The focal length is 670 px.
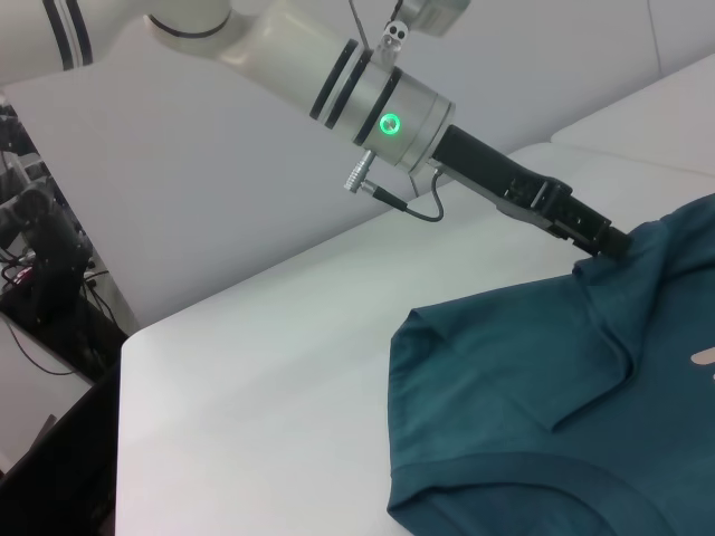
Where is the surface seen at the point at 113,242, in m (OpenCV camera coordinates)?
(-0.312, -0.036, 0.848)

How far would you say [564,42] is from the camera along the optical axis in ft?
3.154

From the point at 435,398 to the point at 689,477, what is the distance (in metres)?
0.184

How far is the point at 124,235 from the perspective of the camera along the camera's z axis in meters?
0.848

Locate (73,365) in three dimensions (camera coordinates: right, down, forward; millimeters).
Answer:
(-773, 251, 1817)

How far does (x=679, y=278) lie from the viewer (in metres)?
0.503

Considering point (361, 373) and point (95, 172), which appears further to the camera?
point (95, 172)

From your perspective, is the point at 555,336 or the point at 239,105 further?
the point at 239,105

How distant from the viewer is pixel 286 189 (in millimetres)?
897

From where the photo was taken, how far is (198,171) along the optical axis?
0.848 meters

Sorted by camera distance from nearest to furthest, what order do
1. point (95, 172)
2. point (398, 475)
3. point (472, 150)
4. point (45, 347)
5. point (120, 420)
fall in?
point (398, 475)
point (472, 150)
point (120, 420)
point (95, 172)
point (45, 347)

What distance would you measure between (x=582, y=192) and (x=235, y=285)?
44.5 centimetres

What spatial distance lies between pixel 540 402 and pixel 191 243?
0.566m

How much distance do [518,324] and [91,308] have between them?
4.924 ft

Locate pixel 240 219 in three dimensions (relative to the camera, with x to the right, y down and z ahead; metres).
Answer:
(-0.162, -0.069, 0.889)

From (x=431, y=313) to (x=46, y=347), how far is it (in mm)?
1530

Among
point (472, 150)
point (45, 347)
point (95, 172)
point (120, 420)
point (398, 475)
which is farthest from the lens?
point (45, 347)

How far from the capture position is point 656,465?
36.1cm

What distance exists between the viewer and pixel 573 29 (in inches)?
37.76

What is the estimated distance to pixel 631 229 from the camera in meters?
0.620

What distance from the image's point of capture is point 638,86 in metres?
1.027

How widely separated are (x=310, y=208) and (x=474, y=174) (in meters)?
0.447
